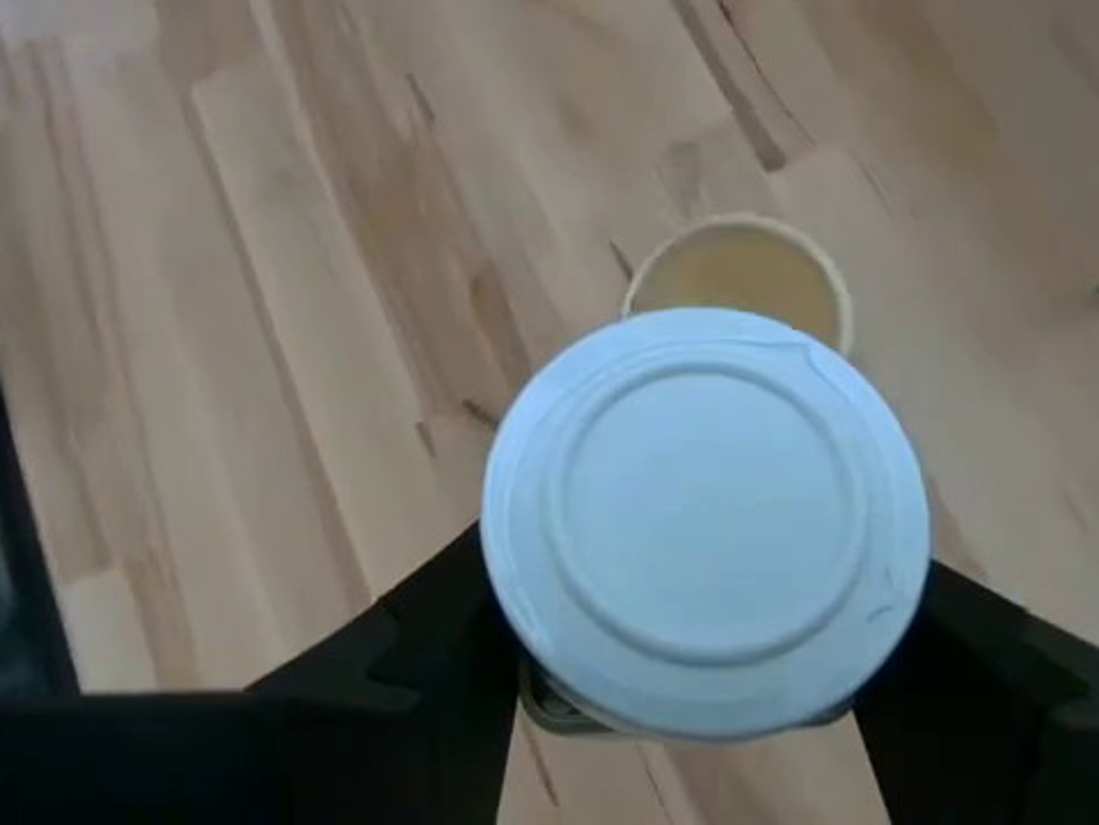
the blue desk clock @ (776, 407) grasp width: not in the image
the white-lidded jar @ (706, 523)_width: 0.04 m
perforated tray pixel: not in frame
